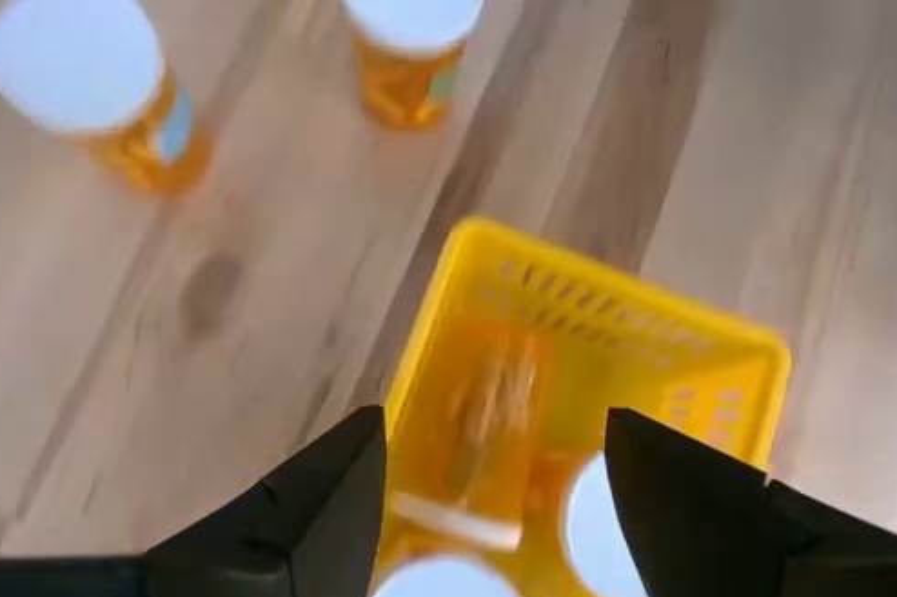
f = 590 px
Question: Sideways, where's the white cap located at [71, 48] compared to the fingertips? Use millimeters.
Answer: 117 left

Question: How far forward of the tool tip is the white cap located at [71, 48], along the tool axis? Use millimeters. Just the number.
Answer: 86

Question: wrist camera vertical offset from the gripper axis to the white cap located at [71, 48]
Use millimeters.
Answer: 72 up

